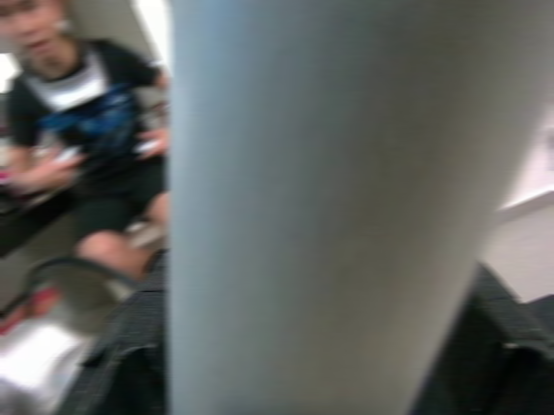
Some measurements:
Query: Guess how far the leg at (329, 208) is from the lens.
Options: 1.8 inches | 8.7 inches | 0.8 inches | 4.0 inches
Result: 1.8 inches
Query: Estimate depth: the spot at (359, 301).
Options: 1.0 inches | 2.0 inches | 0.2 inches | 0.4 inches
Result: 2.0 inches
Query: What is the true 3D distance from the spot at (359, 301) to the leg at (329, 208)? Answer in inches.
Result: 0.6 inches.
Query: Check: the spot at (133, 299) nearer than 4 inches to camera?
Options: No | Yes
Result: Yes
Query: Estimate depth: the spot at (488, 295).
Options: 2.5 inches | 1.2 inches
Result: 2.5 inches
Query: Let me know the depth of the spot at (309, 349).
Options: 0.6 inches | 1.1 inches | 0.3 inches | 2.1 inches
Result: 2.1 inches
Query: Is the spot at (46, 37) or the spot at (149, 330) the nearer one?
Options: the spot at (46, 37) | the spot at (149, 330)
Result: the spot at (149, 330)
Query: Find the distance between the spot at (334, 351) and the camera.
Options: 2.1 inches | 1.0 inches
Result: 2.1 inches
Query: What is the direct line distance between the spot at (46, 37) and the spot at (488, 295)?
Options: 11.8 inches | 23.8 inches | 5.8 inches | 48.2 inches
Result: 48.2 inches
